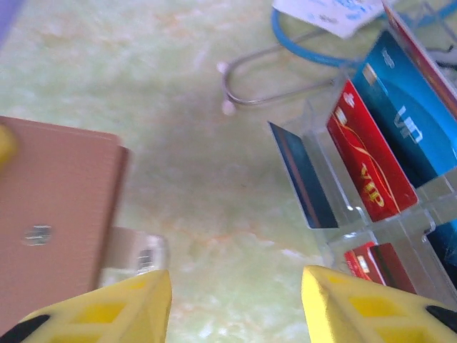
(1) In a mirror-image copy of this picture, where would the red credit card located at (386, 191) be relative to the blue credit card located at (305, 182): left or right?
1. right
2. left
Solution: 2
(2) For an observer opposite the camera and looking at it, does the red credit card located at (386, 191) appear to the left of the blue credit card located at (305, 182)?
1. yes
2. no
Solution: 1
